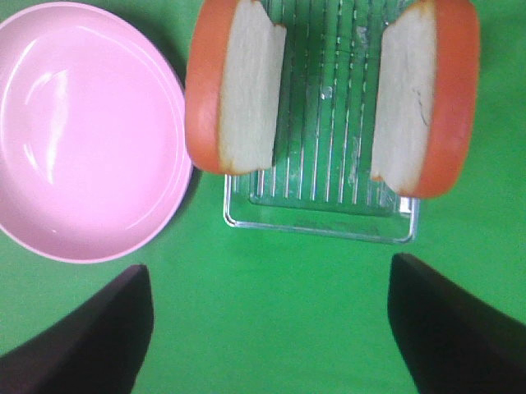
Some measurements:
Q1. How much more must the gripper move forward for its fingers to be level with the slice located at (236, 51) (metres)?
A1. 0.12

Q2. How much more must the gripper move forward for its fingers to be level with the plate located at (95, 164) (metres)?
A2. 0.25

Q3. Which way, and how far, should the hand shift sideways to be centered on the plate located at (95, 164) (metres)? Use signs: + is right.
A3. -0.14

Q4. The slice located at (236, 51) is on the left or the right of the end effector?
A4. left

